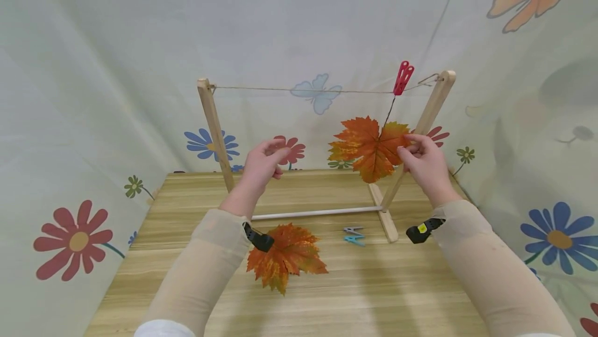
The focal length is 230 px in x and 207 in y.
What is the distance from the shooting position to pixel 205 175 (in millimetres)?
809

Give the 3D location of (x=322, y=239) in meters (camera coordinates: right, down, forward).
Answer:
(0.050, 0.212, 0.630)

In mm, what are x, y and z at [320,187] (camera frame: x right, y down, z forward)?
(54, 66, 767)

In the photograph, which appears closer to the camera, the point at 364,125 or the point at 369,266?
the point at 364,125

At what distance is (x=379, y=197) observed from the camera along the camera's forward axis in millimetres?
714

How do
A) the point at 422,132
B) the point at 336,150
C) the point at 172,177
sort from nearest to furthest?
the point at 422,132 → the point at 336,150 → the point at 172,177

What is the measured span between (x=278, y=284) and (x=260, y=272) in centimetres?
5.5

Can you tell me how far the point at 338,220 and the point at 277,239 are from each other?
0.186 m

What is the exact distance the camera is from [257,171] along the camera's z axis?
0.402m

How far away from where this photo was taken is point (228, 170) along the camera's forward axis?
1.572 feet

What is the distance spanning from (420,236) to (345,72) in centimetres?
41.3

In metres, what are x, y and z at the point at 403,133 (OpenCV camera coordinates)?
(0.193, -0.077, 0.447)

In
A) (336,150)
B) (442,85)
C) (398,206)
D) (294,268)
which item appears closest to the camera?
(442,85)

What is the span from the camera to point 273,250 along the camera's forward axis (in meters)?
0.592

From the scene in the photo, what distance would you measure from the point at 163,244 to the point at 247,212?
0.421m

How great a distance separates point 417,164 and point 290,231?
15.03 inches

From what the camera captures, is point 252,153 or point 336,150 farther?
point 336,150

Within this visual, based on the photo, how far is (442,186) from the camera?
39.3cm

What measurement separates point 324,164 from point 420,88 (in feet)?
1.242

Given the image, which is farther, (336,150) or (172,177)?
(172,177)

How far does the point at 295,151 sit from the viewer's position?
74.1 cm

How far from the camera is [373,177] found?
0.523 metres

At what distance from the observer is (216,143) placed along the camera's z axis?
1.365 ft
